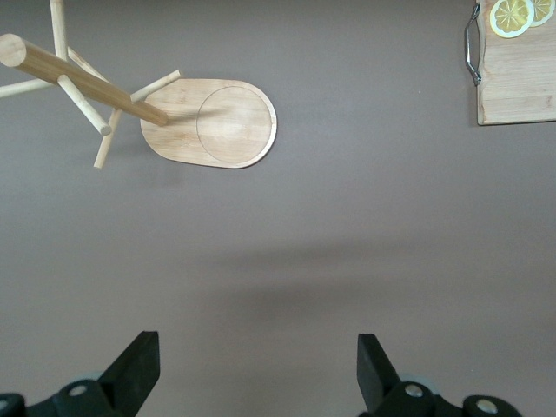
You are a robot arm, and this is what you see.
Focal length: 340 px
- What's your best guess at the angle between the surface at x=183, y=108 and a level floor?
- 3 degrees
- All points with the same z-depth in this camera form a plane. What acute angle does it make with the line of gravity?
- 84 degrees
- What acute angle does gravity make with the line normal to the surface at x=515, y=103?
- 2 degrees
